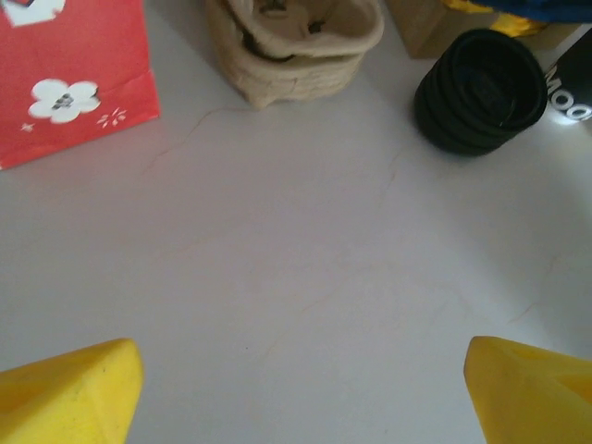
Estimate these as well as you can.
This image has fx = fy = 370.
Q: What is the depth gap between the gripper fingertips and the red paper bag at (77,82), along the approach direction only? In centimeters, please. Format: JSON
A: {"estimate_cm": 13.7}
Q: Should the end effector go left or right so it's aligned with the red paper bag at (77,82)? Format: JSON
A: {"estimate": "left"}
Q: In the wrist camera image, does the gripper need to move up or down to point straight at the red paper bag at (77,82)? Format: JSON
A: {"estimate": "up"}
